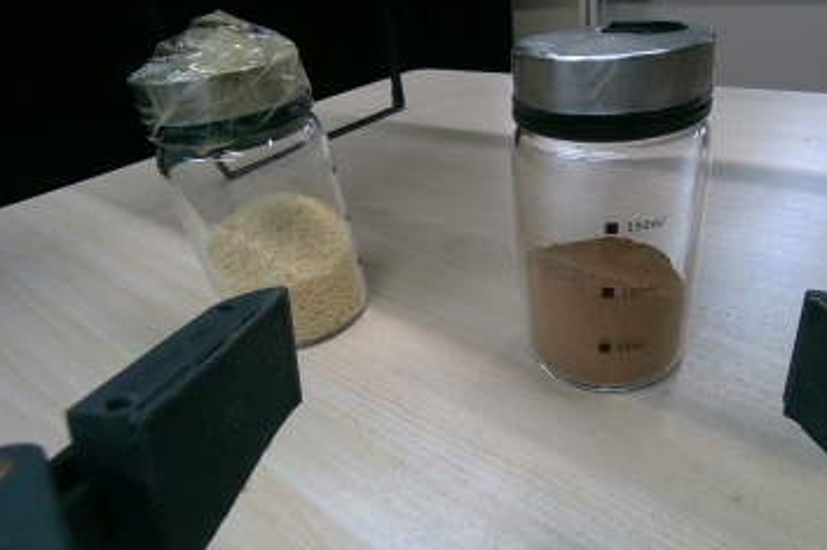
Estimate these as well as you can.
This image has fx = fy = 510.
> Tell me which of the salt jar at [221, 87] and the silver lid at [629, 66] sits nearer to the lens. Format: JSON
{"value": "silver lid"}
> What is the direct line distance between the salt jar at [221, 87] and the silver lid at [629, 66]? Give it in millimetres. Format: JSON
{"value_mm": 122}
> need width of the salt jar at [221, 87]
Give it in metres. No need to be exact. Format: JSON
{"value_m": 0.06}
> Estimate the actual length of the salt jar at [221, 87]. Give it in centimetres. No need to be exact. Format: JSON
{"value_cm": 12}
